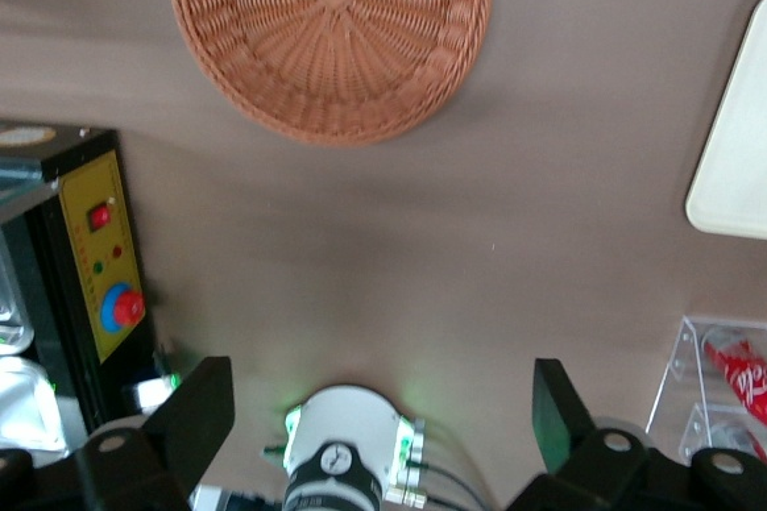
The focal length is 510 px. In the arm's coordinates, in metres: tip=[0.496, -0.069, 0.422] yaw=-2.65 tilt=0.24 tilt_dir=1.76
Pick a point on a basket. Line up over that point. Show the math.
Basket: at (331, 4)
Spot straight below the gripper: (436, 112)
Gap right in the image ≈ -0.107 m
Gap up in the image ≈ 0.098 m
Image right, in the arm's axes = (cos(yaw), sin(yaw)) = (cos(-2.65), sin(-2.65)) = (-0.882, -0.472)
Image up, in the arm's axes = (-sin(yaw), cos(yaw)) = (0.472, -0.882)
Move = gap right × image right + gap up × image up = -0.107 × (-0.882, -0.472) + 0.098 × (0.472, -0.882) = (0.141, -0.036) m
Target = tip + move = (0.496, -0.069) + (0.141, -0.036) = (0.637, -0.105) m
Length of the move = √(0.141² + (-0.036)²) = 0.146 m
Lined up to begin with (within 0.02 m)? 0.146 ≥ 0.02, so no
